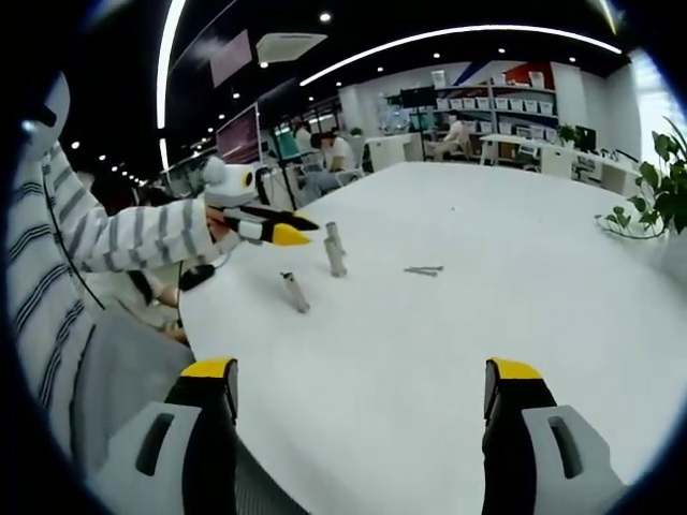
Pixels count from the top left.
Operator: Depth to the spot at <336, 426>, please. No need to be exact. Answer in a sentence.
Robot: The range from the camera to the spot at <336, 426> is 17 cm.
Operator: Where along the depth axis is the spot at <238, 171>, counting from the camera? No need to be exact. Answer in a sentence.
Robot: By my estimate, the spot at <238, 171> is 28 cm from the camera.
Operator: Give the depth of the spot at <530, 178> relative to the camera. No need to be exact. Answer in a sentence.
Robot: The distance between the lens and the spot at <530, 178> is 64 cm.
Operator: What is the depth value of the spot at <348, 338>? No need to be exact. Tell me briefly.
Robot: The spot at <348, 338> sits 26 cm from the camera.
